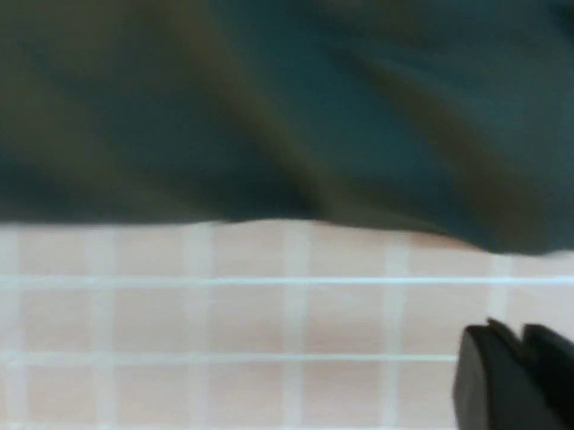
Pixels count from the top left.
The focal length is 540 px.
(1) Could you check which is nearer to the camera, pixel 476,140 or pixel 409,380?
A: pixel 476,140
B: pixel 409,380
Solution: A: pixel 476,140
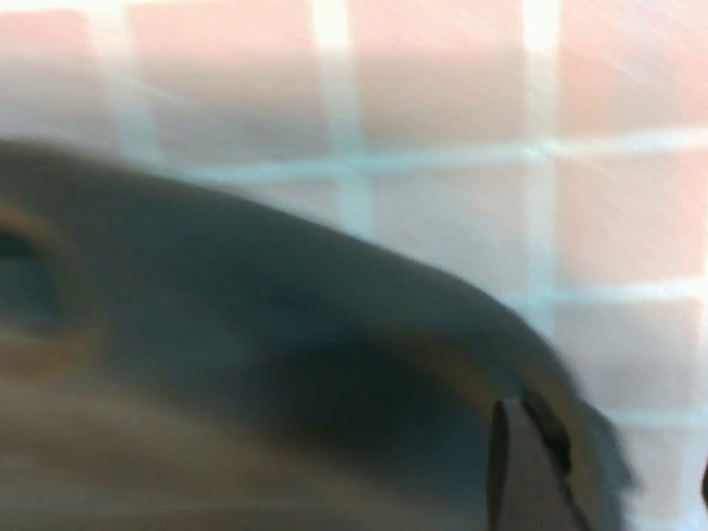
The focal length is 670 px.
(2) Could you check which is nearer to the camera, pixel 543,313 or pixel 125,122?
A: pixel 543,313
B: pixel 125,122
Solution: B: pixel 125,122
